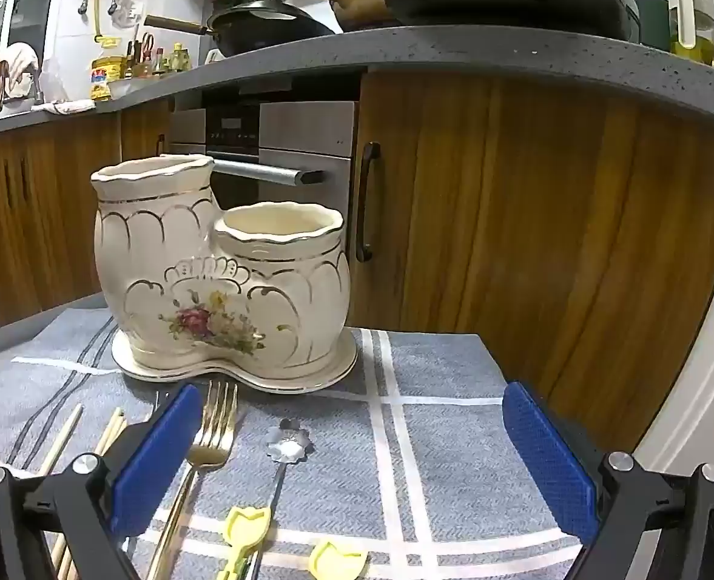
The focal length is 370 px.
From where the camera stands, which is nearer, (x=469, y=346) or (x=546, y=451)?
(x=546, y=451)

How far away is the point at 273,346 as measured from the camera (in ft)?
0.71

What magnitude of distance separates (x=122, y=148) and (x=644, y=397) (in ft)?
4.81

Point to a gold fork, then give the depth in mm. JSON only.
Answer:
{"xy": [211, 430], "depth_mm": 212}

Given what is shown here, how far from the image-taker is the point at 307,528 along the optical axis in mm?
161

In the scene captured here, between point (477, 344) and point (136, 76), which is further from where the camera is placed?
point (136, 76)

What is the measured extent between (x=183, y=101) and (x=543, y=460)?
979 mm

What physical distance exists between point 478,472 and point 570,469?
0.15m

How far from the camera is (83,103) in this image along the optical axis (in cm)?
85.7

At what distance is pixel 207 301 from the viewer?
20.9 cm

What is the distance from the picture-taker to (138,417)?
0.21 meters

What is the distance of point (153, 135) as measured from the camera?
84.0cm

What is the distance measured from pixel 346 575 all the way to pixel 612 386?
13.16 inches

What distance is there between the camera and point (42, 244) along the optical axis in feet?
3.05

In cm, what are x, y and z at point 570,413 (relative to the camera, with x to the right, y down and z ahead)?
(24.5, 14.2, 36.1)

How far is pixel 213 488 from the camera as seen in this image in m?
0.17

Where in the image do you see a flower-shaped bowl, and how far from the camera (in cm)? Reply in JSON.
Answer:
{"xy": [287, 442], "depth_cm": 21.2}

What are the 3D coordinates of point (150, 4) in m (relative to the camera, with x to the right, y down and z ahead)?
(-0.987, -1.366, 1.186)

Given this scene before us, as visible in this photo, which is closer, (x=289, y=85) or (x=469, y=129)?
(x=469, y=129)

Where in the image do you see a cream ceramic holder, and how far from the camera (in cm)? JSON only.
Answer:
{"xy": [226, 272], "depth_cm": 20.5}

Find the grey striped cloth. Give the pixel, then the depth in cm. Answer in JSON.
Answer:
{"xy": [451, 430], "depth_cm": 23.1}
